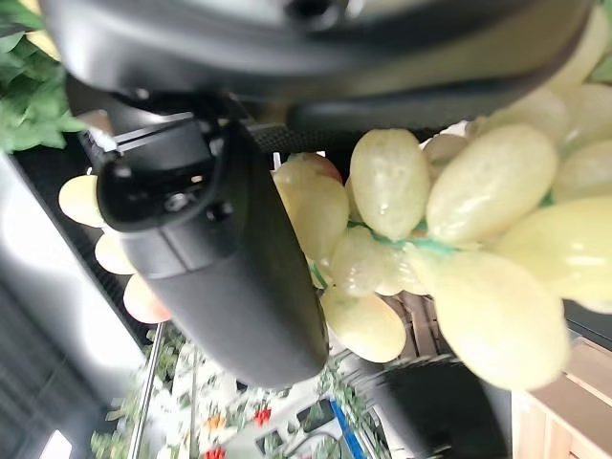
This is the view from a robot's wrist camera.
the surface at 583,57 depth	0.064 meters
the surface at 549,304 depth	0.069 meters
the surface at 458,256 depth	0.081 meters
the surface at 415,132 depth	0.078 meters
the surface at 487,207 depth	0.075 meters
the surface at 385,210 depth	0.085 meters
